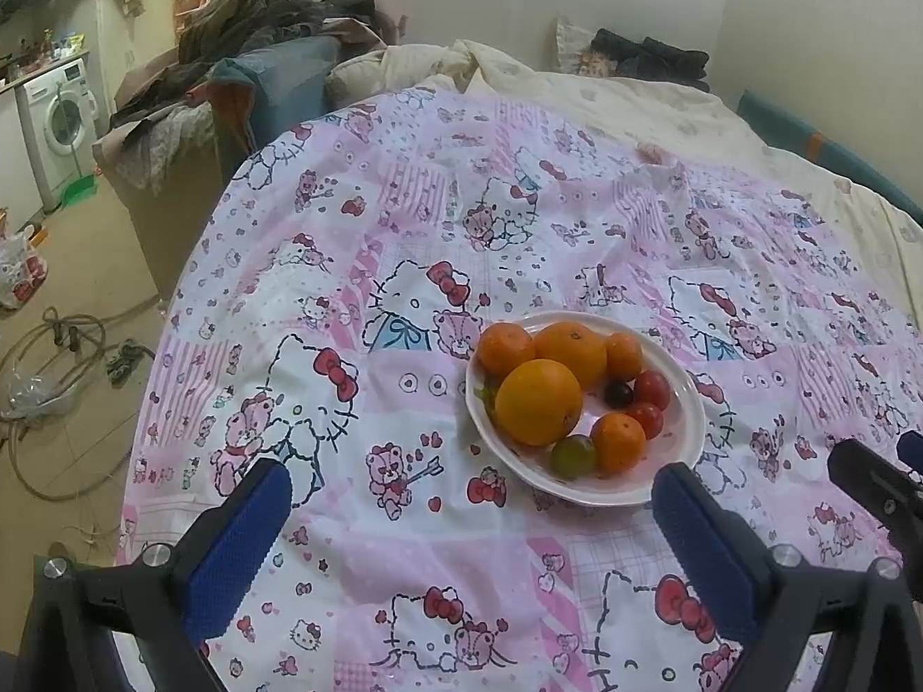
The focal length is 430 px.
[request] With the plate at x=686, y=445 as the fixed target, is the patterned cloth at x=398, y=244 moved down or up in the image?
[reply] down
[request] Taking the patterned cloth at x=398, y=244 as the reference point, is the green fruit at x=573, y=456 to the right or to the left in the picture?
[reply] right
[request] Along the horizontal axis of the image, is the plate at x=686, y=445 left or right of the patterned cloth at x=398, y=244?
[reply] right
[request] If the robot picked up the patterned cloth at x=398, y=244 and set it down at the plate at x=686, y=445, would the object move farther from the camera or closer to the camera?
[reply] closer
